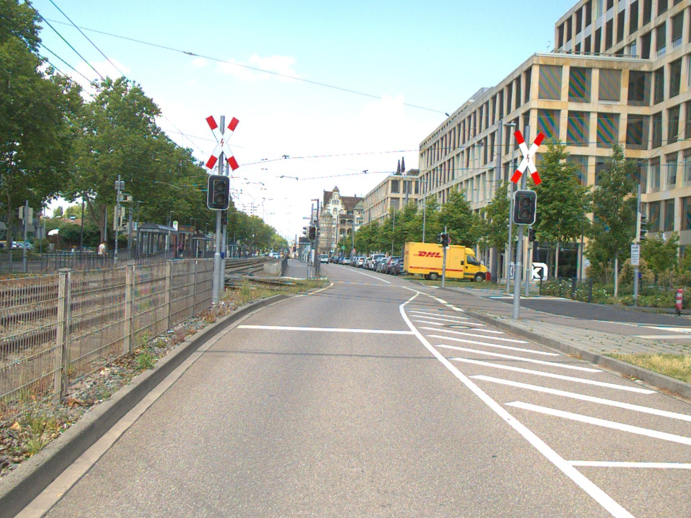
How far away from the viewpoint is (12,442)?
4.86m

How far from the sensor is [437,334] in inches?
547

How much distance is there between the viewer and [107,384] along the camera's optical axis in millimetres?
6633

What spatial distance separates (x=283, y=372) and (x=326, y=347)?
261 cm

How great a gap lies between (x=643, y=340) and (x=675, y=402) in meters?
5.49

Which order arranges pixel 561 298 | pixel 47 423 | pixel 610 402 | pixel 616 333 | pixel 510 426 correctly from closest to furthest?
1. pixel 47 423
2. pixel 510 426
3. pixel 610 402
4. pixel 616 333
5. pixel 561 298

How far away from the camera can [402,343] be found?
1220 centimetres

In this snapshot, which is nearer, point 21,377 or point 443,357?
point 21,377

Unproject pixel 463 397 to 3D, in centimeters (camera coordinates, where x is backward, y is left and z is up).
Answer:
(-770, -127, -142)

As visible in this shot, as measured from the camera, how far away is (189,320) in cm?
1331

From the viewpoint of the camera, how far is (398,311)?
19.2 m

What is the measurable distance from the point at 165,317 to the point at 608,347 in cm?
703

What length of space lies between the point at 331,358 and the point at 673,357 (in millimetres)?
4806

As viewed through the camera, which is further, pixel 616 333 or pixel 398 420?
pixel 616 333

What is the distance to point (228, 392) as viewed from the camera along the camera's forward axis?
299 inches

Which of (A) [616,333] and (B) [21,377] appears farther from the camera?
(A) [616,333]

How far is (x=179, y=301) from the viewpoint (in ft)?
39.3

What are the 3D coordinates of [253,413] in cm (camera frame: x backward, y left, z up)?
(-672, 86, -139)

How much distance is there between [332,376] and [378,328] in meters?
5.97

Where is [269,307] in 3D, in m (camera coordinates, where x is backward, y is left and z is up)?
(-18.81, 1.99, -1.23)

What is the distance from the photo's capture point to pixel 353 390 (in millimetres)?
7896

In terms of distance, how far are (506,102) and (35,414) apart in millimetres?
70802

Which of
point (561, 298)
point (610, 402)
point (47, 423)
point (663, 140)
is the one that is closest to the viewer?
point (47, 423)
